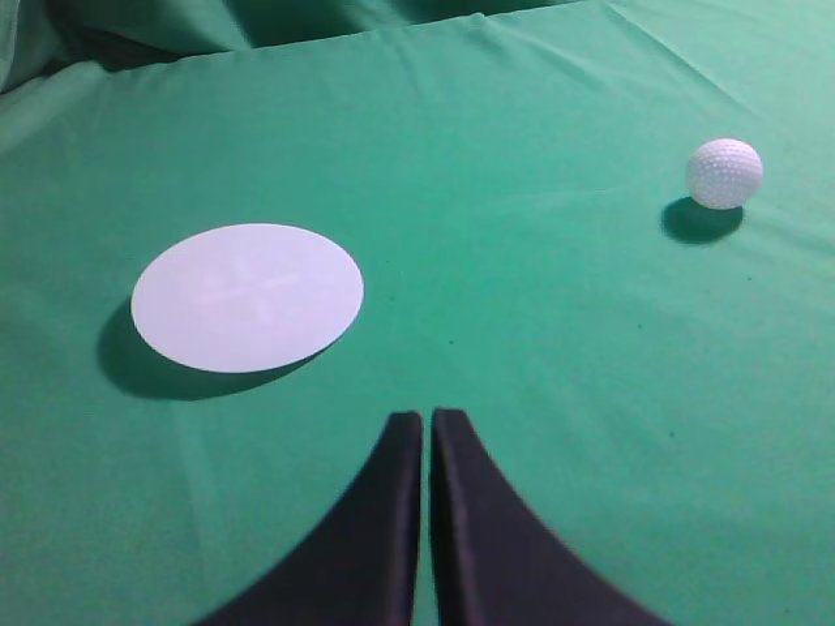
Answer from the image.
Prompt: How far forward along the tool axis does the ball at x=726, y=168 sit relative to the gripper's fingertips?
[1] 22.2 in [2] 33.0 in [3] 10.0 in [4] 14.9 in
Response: [3]

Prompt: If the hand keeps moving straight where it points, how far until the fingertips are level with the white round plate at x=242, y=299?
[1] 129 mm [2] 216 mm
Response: [2]

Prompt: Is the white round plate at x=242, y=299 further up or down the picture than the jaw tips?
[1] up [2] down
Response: [1]

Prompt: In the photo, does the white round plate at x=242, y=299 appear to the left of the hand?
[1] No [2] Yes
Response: [2]

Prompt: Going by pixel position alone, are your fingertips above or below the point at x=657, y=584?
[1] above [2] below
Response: [1]

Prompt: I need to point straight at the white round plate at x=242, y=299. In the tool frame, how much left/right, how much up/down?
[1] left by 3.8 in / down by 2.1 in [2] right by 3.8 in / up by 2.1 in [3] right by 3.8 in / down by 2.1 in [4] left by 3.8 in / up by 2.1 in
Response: [1]

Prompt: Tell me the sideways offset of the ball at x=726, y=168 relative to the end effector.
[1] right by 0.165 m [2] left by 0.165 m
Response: [1]

